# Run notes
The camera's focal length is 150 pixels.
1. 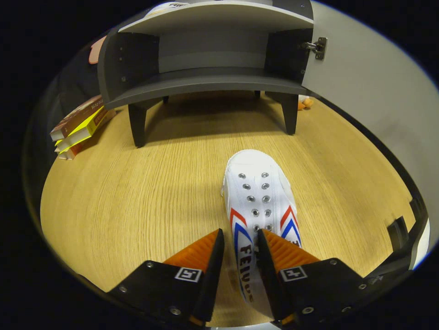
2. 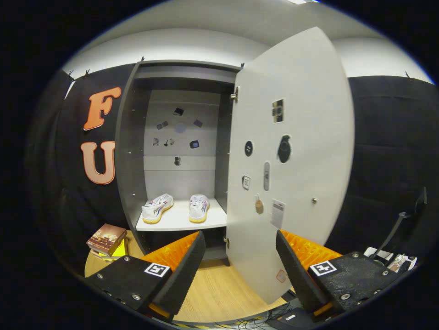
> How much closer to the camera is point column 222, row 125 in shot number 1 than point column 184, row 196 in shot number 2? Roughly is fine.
42cm
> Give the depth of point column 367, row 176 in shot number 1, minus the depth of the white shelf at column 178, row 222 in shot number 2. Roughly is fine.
-32cm
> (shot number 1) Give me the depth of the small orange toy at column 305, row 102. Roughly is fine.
39cm
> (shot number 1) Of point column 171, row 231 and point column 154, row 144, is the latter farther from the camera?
Yes
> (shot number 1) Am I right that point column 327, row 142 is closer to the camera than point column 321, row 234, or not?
No
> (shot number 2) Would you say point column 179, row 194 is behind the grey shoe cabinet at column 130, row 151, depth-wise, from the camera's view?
Yes
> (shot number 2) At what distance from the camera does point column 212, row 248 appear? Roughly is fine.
61cm
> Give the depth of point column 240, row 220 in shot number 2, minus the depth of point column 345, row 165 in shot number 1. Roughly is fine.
20cm
